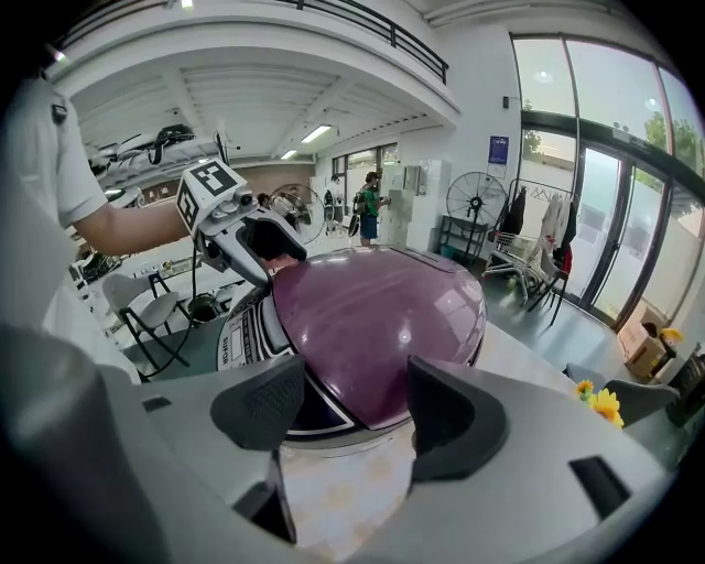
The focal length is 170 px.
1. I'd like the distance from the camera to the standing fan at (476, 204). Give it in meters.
The standing fan at (476, 204) sits about 1.802 m away.
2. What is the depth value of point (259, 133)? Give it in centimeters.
I'd estimate 291.9 cm.
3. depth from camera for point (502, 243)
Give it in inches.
81.5 in from the camera.
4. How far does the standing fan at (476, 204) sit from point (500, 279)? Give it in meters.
1.263 m
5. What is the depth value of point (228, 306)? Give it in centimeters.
Looks like 167.6 cm.
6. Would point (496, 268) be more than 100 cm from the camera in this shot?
Yep.
